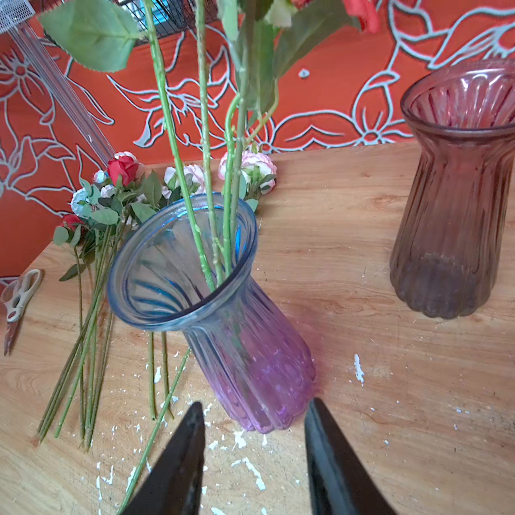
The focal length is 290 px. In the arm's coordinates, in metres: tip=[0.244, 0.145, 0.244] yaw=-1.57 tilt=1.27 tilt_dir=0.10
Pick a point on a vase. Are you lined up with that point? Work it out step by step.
Vase: pixel (479, 106)
Where the gripper would land if lowered straight down: (343, 507)
Error right in the picture ≈ 0.173 m
Error up in the picture ≈ 0.211 m
Picture right, in the arm's axes = (cos(yaw), sin(yaw)) = (cos(-1.57), sin(-1.57)) = (0.001, -1.000)
Picture up, in the arm's axes = (-sin(yaw), cos(yaw)) = (1.000, 0.001)
Move = error right × picture right + error up × picture up = 0.173 × (0.001, -1.000) + 0.211 × (1.000, 0.001) = (0.211, -0.173) m
New position = tip + move = (0.244, 0.145) + (0.211, -0.173) = (0.455, -0.028) m
Length of the move = √(0.211² + (-0.173)²) = 0.273 m
Lined up (within 0.02 m)? 0.273 ≥ 0.02, so no
